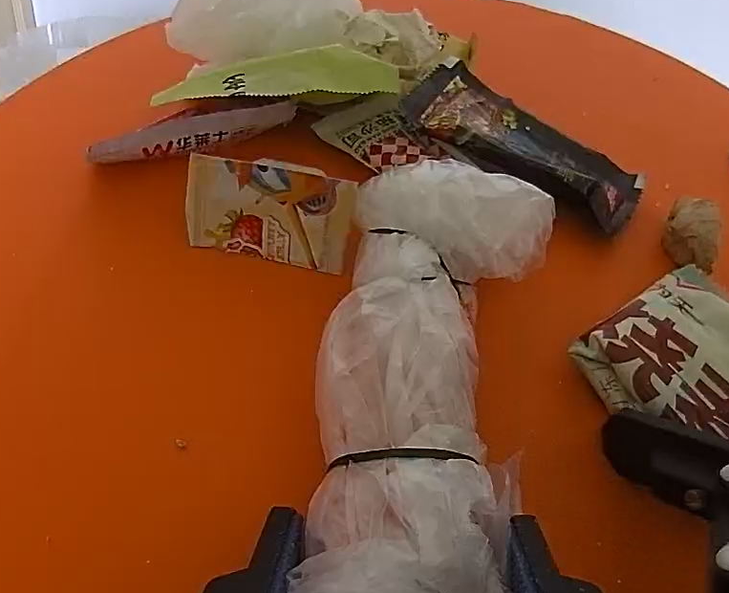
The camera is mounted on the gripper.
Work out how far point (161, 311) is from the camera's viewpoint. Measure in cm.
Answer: Roughly 18.3 cm.
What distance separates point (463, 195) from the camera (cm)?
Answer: 16.1 cm, roughly.
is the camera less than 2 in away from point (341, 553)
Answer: no
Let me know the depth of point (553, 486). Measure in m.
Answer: Maybe 0.159 m.
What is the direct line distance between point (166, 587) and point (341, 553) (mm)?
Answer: My estimate is 67 mm.
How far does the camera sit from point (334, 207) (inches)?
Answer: Somewhere near 7.3 in.
